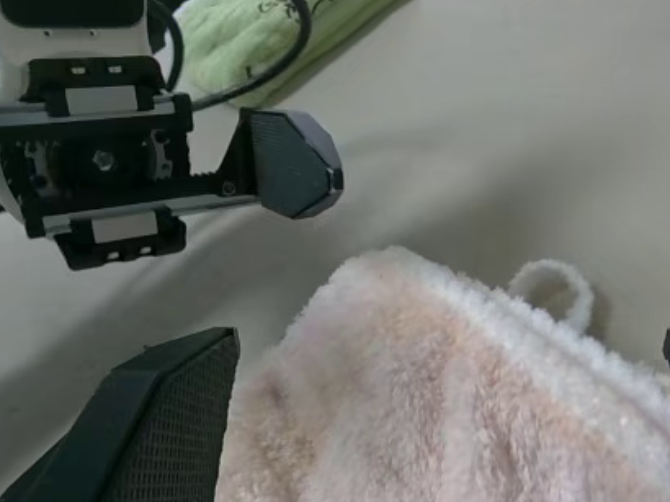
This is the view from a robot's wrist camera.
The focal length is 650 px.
(1) how far away is pixel (303, 77) from the camera in this shot
(A) 17 in (B) 10 in (C) 6 in
Solution: A
(2) So how far away from us is pixel (8, 195) in this picture?
(A) 6 in (B) 8 in
Solution: B
(3) Roughly how far is pixel (580, 200) from pixel (8, 195) in the actual scene?
(A) 8 in (B) 5 in
Solution: A
(4) Tell me the distance from the viewpoint to pixel (629, 463).
(A) 10 in (B) 5 in
Solution: B
(5) depth from camera for pixel (102, 97)
(A) 8 in (B) 15 in
Solution: A
(6) For my depth test, please say which of pixel (580, 200) and pixel (559, 484) is the farther object.
(A) pixel (580, 200) (B) pixel (559, 484)
Solution: A
